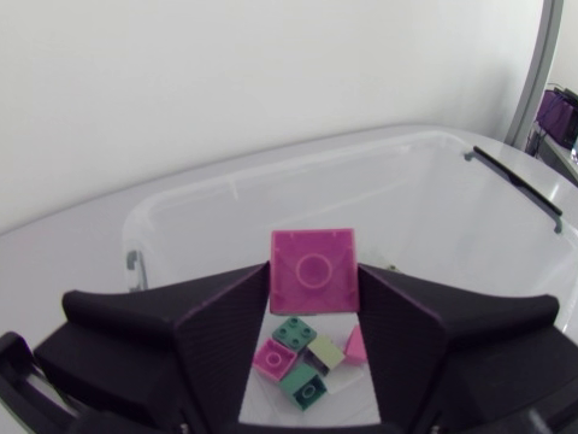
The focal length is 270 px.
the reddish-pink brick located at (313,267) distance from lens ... 9.9 cm.
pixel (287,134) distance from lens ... 54.0 cm.
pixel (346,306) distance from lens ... 9.4 cm.
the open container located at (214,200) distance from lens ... 16.1 cm.
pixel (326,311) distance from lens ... 9.4 cm.
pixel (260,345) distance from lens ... 25.3 cm.
